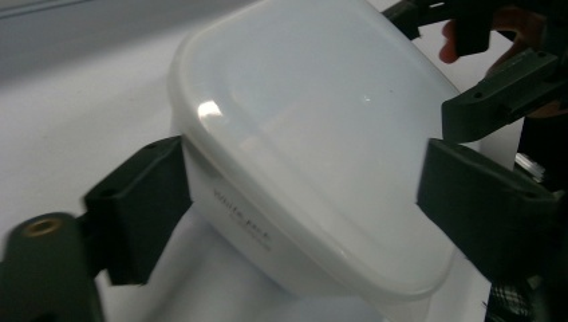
For this image, is the camera closer to the spot at (66, 54) or not, when compared with the spot at (30, 140)?
Options: Yes | No
No
Tell which is farther away: the spot at (169, 132) or the spot at (480, 90).
Options: the spot at (480, 90) | the spot at (169, 132)
the spot at (169, 132)
i need the depth for the spot at (26, 59)
Options: 308 millimetres | 146 millimetres
146 millimetres
